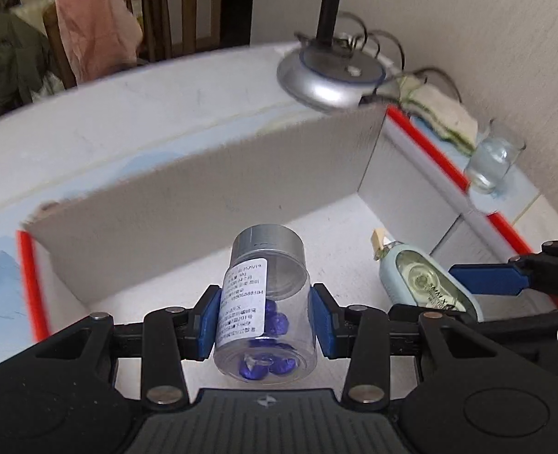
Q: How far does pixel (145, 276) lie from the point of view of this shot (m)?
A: 0.261m.
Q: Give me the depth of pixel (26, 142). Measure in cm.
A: 34.8cm.
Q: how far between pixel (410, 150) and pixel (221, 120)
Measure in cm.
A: 23.4cm.
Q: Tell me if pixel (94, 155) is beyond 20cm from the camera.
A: Yes.
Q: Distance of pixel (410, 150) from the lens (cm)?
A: 26.1cm.
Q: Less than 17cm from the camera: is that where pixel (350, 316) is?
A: Yes.
